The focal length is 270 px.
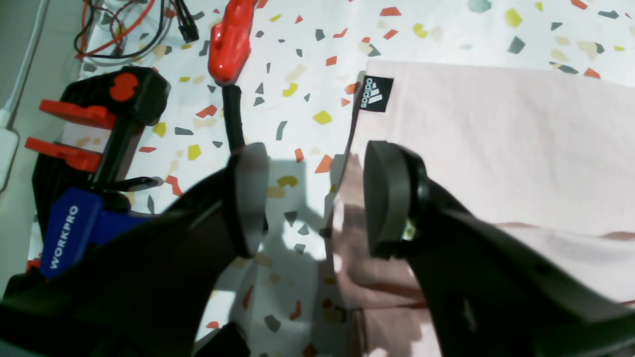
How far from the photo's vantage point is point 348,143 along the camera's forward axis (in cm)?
17.6

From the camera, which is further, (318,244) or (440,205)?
(318,244)

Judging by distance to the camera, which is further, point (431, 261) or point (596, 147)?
point (596, 147)

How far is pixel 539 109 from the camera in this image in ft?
0.520

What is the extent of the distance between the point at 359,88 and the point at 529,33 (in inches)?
4.41

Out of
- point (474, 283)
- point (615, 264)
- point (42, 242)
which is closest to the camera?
point (474, 283)

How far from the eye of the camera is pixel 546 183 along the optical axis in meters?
0.149

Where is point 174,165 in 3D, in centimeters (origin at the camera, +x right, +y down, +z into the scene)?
(-10.9, -1.2, 19.7)

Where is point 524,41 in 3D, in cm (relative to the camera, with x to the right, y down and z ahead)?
(12.8, -8.9, 17.0)

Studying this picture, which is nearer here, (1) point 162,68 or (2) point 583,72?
(2) point 583,72

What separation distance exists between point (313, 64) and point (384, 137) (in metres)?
0.075

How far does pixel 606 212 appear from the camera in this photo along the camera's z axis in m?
0.141

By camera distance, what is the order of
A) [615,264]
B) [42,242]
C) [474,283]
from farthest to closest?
1. [42,242]
2. [615,264]
3. [474,283]

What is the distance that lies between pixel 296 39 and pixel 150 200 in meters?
0.159

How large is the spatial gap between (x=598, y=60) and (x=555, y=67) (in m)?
0.024

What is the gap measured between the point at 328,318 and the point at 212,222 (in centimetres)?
10.7

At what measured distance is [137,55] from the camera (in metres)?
0.224

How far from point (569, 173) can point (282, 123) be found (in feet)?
0.571

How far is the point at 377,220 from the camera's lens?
9.1cm

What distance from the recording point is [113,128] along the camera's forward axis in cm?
18.9

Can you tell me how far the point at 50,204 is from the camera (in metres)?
0.195

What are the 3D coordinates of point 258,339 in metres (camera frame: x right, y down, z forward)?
(-0.038, 0.094, 0.159)

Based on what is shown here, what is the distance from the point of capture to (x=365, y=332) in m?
0.134
